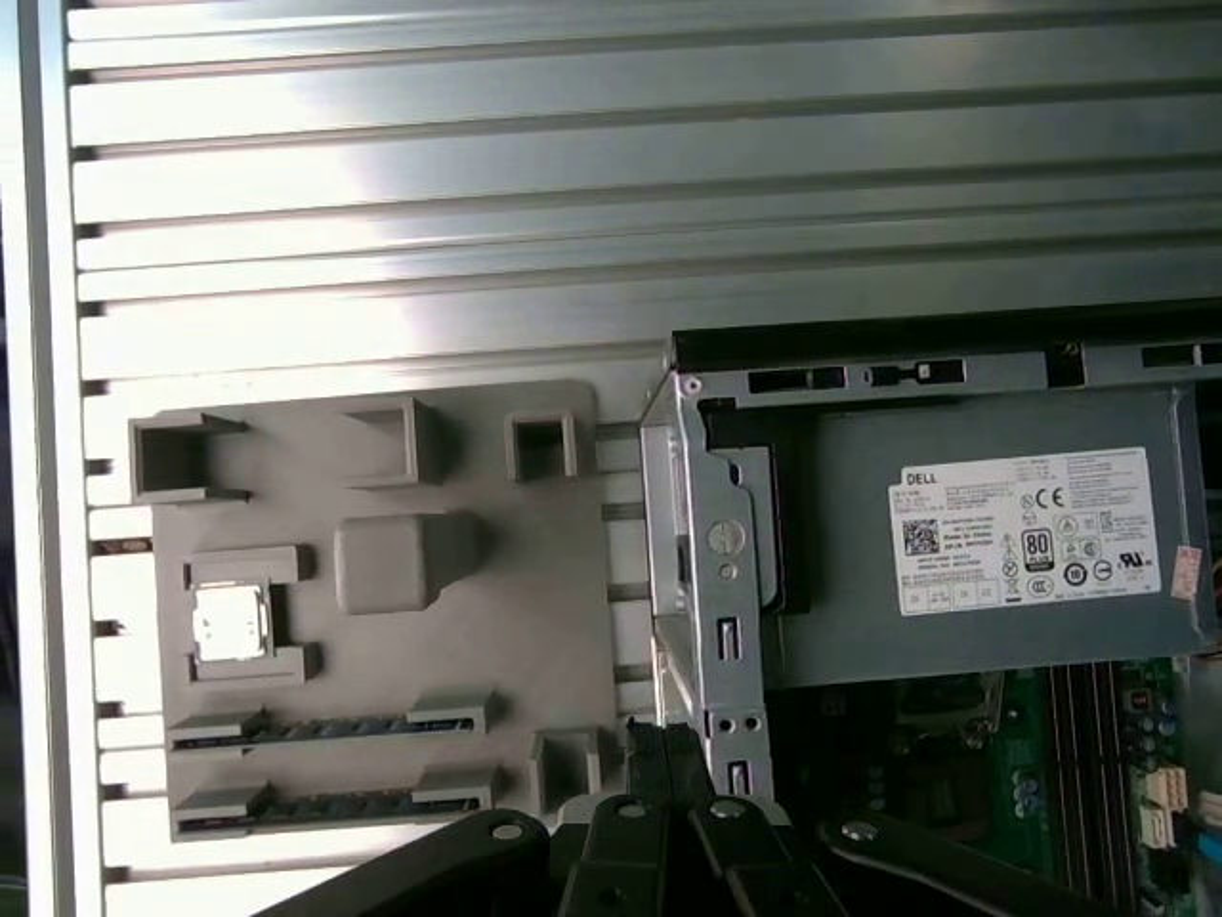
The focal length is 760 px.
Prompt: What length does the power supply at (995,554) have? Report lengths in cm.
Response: 12 cm

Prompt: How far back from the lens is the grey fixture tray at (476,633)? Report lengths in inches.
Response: 14 in

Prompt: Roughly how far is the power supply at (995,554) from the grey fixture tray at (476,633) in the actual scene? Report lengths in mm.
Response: 237 mm

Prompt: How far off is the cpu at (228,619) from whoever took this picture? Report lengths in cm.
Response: 35 cm

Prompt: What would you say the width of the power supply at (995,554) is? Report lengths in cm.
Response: 8 cm

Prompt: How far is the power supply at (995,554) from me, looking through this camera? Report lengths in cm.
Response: 22 cm

